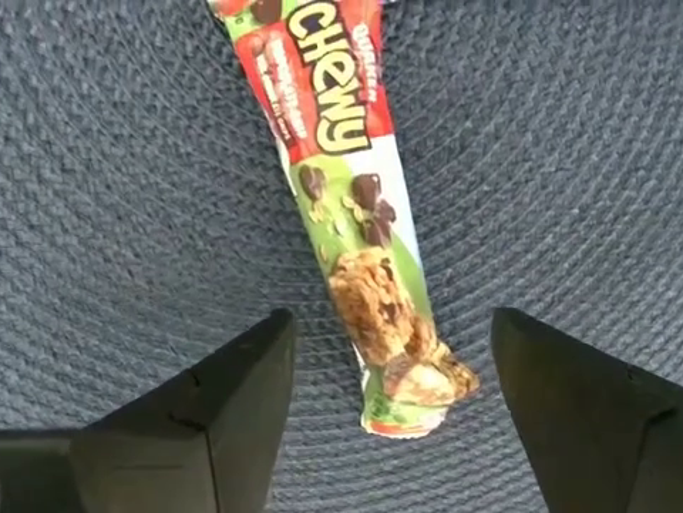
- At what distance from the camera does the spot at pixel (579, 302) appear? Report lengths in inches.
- 5.5in.
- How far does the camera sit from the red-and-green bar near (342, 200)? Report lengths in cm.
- 10.3cm.
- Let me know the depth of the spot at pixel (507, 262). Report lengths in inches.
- 5.3in.
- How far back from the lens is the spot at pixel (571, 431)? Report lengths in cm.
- 7.4cm.
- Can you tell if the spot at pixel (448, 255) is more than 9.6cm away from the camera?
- Yep.
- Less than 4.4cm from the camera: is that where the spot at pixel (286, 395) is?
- Nope.
